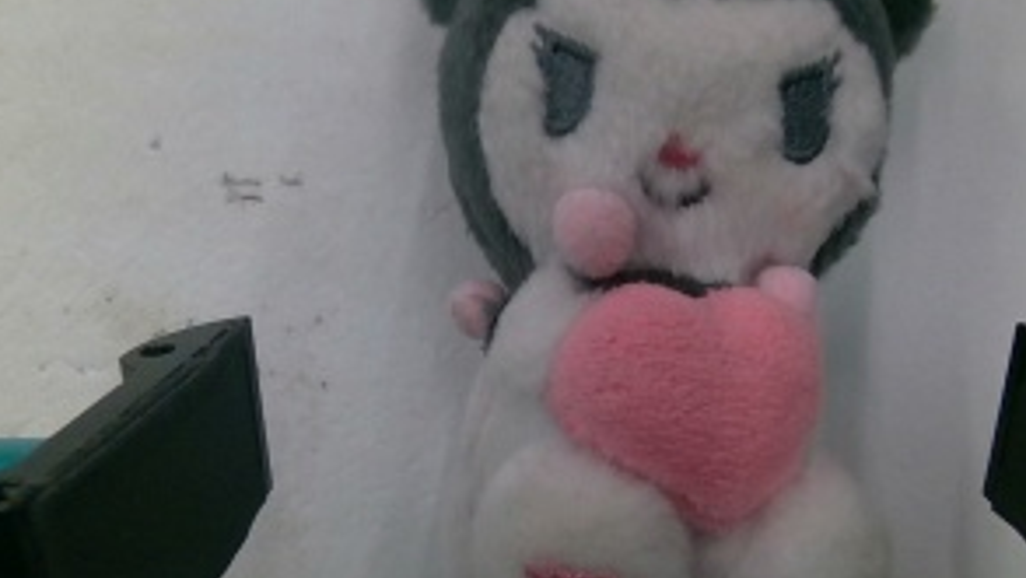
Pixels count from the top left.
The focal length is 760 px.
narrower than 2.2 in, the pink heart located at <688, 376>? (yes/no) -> Yes
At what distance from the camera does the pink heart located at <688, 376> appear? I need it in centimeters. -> 7.6
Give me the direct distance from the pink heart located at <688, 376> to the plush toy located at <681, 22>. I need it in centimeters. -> 3.9
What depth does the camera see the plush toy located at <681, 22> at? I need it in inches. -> 3.3
